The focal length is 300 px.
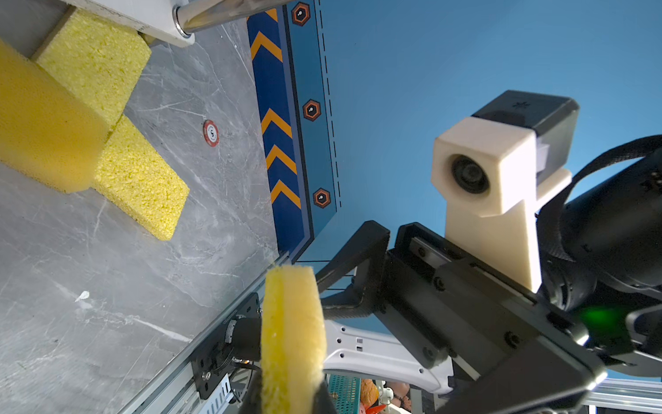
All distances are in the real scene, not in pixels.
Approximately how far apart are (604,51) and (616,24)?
40 mm

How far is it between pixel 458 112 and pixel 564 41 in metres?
0.188

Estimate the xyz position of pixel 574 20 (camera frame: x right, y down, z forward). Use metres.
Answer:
(0.418, -0.302, 0.601)

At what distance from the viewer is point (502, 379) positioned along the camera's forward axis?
4.95 inches

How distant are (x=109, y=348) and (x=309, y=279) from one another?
28.0 centimetres

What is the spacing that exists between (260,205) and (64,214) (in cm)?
40.9

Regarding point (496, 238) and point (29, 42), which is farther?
point (29, 42)

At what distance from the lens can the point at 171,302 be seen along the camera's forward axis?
0.352 m

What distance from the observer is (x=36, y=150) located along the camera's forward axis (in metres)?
0.196

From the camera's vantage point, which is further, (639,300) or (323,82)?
(323,82)

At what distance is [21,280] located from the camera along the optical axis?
19.8 centimetres

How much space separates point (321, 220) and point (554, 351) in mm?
629

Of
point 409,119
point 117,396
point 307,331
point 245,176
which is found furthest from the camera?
point 409,119

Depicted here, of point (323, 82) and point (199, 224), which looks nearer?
point (199, 224)

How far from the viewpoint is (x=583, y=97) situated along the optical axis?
0.618 metres

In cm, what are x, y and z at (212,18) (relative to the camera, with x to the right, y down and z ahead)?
(-12.8, -18.9, 30.9)

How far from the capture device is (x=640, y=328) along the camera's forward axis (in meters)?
0.211

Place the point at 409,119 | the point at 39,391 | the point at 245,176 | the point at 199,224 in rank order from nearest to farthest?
the point at 39,391
the point at 199,224
the point at 245,176
the point at 409,119

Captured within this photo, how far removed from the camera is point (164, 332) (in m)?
0.338

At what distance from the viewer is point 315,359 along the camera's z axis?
9.1 centimetres

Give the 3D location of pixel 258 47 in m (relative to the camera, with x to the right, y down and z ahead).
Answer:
(-0.179, -0.357, 0.707)

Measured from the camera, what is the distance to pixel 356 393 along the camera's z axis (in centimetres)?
85.3

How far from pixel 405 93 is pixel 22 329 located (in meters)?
0.690
